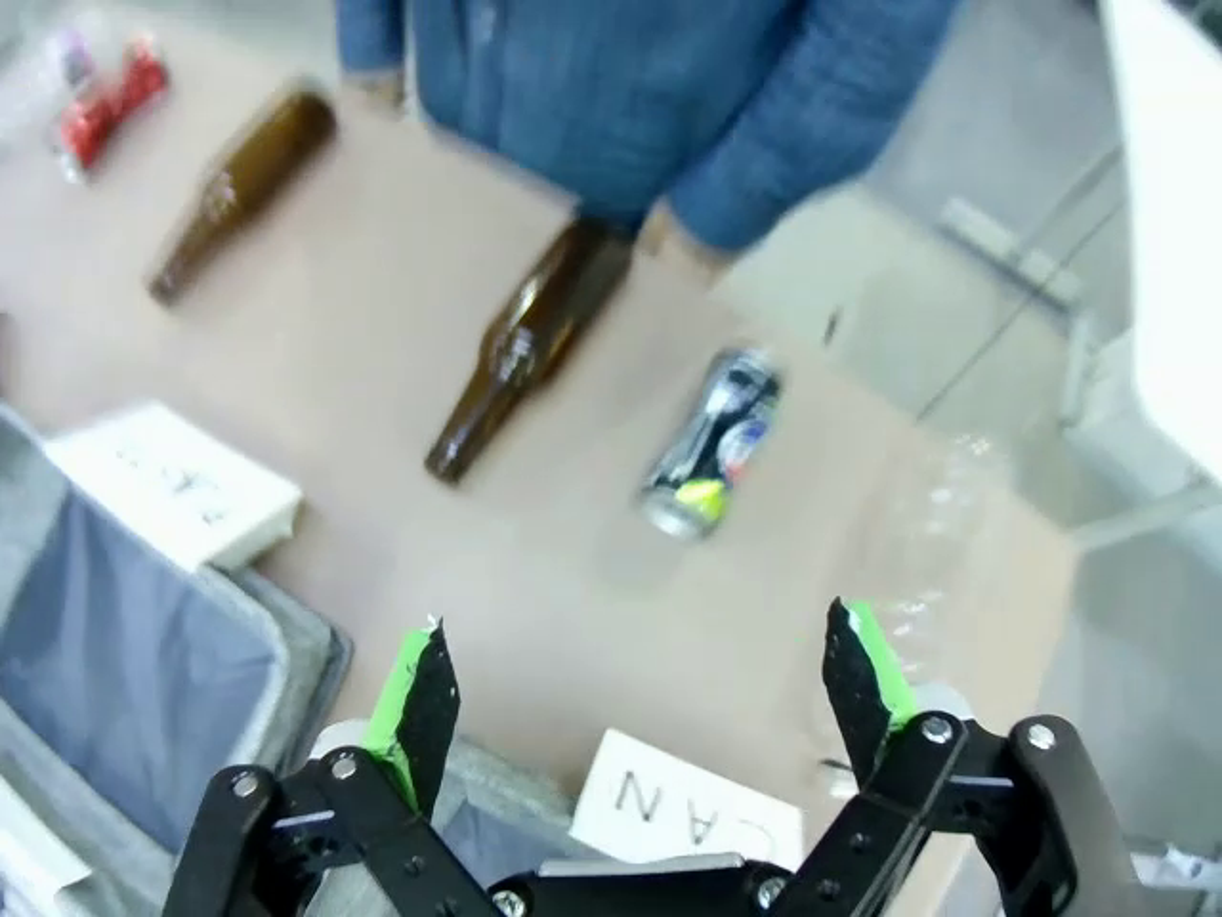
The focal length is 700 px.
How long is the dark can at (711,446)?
About 128 mm

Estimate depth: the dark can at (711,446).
About 413 mm

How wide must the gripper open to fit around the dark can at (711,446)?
About 45 mm

